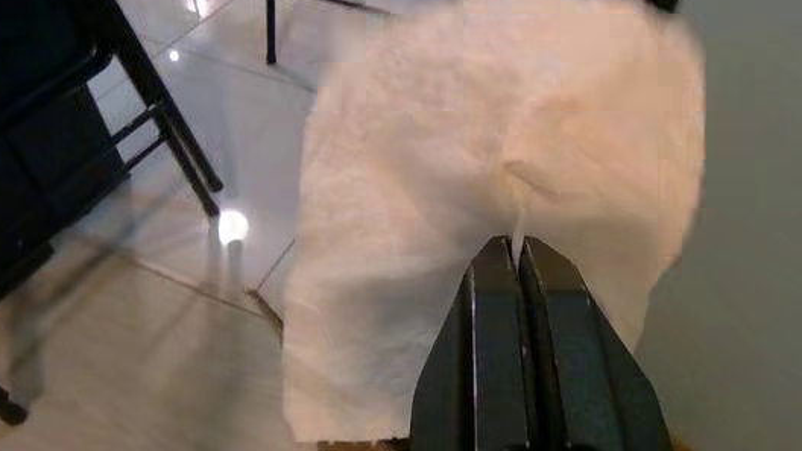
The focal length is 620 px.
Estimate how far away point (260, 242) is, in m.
1.025
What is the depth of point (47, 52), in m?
0.784
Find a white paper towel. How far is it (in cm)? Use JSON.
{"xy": [518, 108], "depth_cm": 11.0}
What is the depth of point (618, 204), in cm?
11.3
